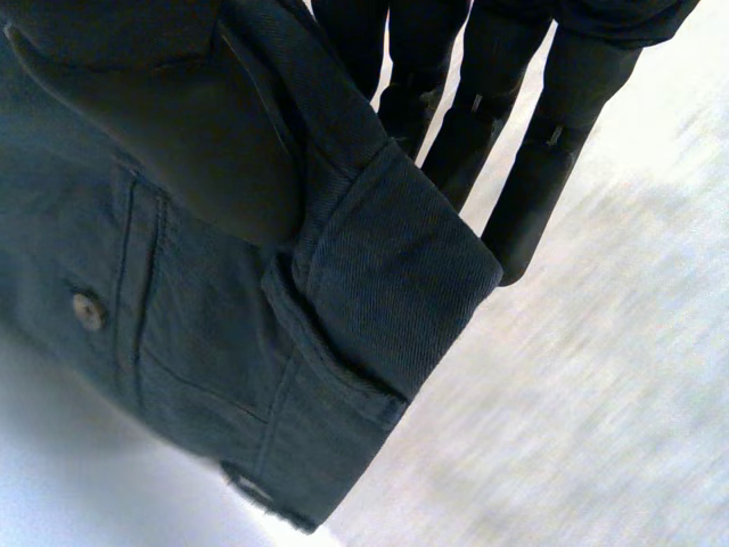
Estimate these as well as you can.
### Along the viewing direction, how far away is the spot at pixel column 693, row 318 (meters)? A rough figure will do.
0.40

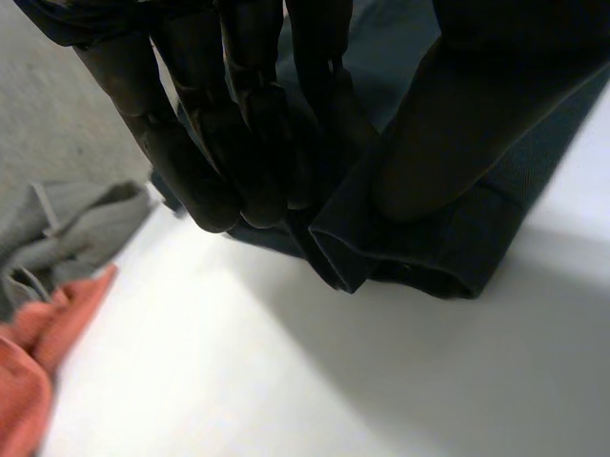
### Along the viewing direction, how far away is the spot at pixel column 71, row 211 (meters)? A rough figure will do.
0.42

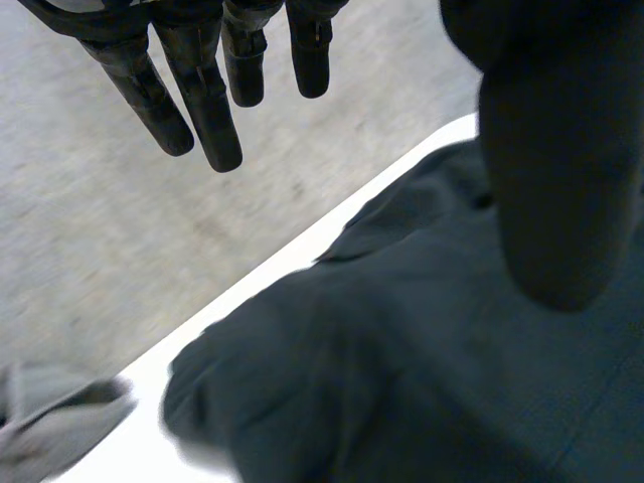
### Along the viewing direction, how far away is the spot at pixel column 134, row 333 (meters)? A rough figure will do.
0.60

